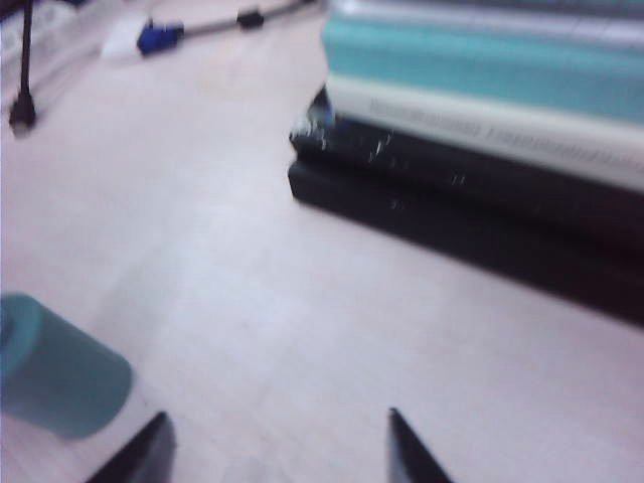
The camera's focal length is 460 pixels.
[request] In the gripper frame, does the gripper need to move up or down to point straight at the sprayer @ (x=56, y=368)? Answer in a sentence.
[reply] In the gripper's frame, pointing straight at the sprayer @ (x=56, y=368) requires the gripper to move down.
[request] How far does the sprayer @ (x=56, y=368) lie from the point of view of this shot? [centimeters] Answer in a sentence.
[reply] Looking through the camera, the sprayer @ (x=56, y=368) is about 19.5cm away.
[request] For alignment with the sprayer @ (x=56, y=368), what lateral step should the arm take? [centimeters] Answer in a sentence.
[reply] The lateral shift required before the jaws line up with the sprayer @ (x=56, y=368) is 10.8cm to the left.
